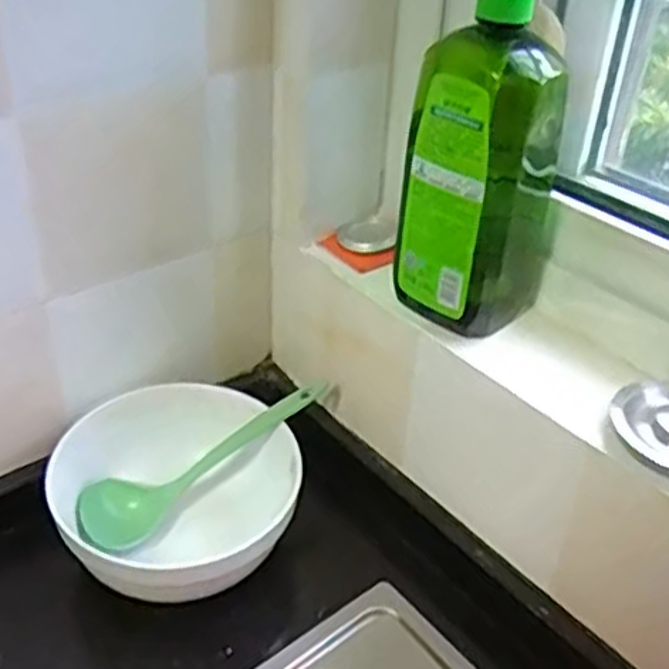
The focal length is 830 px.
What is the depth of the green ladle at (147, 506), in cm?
70.4
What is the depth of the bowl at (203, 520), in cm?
67.8
